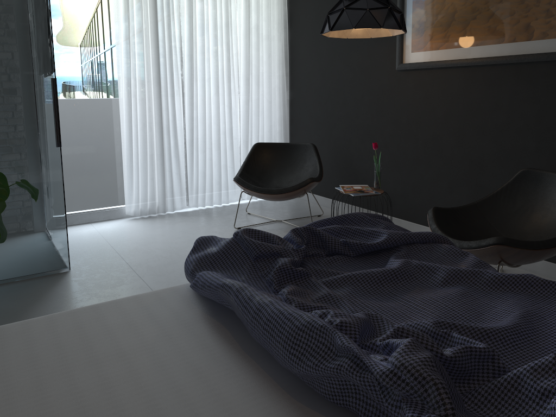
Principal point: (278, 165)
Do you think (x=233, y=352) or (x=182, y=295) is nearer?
(x=233, y=352)

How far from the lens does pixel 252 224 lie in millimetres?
4290

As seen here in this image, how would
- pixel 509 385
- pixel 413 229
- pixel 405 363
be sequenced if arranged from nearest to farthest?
1. pixel 405 363
2. pixel 509 385
3. pixel 413 229

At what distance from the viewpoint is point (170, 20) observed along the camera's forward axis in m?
4.45

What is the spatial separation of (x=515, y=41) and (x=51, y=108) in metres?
2.97

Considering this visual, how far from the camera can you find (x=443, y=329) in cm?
127

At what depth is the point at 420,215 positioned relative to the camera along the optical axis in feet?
12.6

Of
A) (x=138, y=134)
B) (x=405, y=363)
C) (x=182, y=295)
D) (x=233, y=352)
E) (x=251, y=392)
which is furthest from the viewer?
(x=138, y=134)

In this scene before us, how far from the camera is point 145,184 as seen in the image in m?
4.54

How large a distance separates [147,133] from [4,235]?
7.53ft

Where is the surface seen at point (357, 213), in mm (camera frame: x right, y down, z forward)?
(339, 202, 2044)

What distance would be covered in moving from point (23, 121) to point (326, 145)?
9.11 feet

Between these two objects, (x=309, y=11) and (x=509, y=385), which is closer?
(x=509, y=385)

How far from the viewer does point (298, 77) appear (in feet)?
16.8

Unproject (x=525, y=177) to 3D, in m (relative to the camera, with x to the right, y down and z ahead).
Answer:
(1.52, 0.07, 2.94)

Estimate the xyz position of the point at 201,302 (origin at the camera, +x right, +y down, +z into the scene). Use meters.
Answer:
(-0.27, 0.48, 1.68)

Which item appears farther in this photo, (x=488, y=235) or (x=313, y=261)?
(x=488, y=235)

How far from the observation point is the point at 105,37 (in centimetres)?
433

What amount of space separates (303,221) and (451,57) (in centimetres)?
188

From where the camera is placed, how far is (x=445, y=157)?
3.60m

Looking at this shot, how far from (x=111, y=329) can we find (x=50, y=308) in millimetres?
1397

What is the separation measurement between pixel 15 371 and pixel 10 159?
2.00m

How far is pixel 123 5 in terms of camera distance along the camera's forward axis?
4273 millimetres
